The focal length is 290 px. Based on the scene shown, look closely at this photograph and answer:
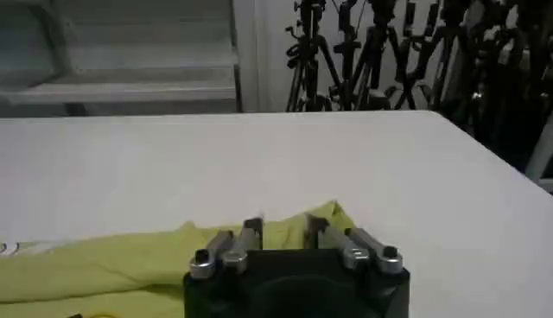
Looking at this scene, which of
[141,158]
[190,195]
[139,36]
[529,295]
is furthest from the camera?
[139,36]

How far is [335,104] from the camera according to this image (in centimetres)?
117.5

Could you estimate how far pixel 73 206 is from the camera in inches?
12.99

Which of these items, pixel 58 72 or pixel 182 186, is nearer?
pixel 182 186

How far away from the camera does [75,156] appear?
0.445 meters

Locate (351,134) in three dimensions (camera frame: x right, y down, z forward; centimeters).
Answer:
(12.0, -5.1, 48.3)

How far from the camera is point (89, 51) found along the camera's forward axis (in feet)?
4.375

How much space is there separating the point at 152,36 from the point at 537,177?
1.759m

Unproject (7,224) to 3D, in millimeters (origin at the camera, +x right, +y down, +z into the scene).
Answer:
(-295, 64, 307)

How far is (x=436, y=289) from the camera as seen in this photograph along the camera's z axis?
0.219 m

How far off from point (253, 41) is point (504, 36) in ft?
3.186

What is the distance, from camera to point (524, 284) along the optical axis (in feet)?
0.723

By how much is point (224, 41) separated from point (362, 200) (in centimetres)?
118.9

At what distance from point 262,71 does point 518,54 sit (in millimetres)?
1055

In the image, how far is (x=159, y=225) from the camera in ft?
0.976

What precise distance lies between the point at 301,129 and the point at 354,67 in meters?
0.739

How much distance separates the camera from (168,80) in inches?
46.03

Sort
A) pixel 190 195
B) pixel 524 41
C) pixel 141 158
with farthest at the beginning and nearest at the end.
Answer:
pixel 524 41 > pixel 141 158 > pixel 190 195

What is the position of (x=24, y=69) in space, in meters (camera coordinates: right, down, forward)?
(-1.058, -0.393, 1.174)

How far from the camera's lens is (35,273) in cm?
24.2

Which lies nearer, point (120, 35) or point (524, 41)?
point (524, 41)

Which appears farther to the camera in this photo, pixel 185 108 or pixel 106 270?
pixel 185 108

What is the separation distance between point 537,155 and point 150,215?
1414mm
